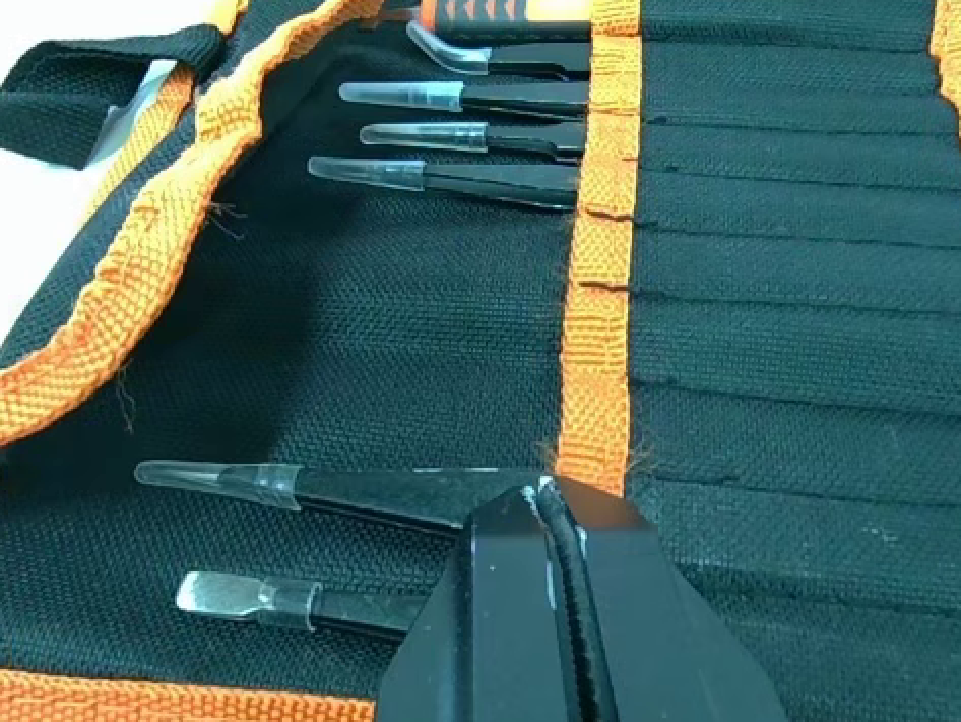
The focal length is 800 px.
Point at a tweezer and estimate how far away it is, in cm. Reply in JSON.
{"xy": [555, 59], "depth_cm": 15.9}
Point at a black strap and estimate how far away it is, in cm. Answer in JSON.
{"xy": [53, 100], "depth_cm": 16.4}
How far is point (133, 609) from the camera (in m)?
0.10
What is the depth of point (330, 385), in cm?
12.4
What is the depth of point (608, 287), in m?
0.12
